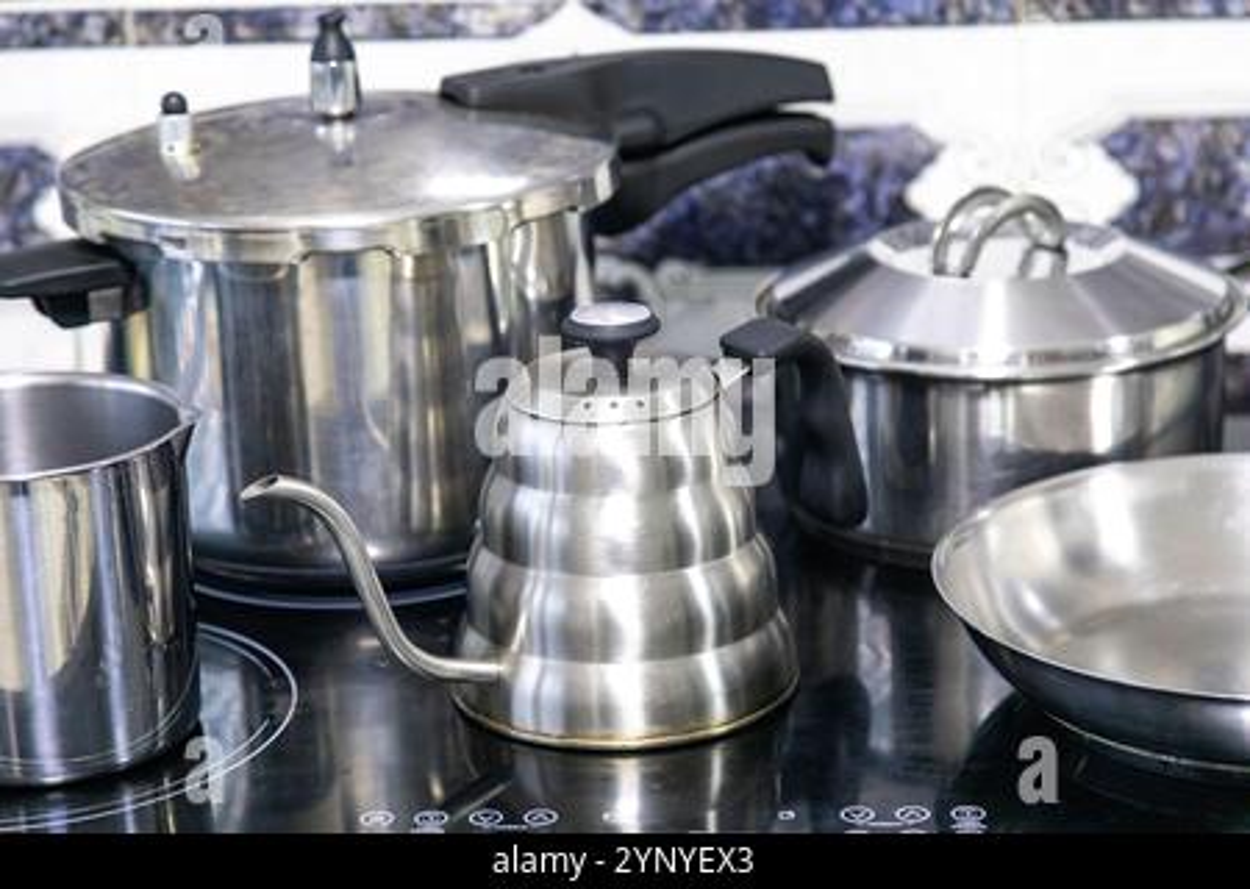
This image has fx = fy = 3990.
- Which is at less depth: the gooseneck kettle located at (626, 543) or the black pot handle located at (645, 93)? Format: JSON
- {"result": "gooseneck kettle"}
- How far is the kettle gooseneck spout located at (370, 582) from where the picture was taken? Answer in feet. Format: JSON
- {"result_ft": 5.4}
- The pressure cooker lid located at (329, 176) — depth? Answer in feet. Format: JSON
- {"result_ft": 5.7}
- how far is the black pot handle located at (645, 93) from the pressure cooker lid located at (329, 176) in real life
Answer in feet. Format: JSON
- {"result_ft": 0.8}
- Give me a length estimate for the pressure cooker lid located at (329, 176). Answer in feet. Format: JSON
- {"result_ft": 0.8}
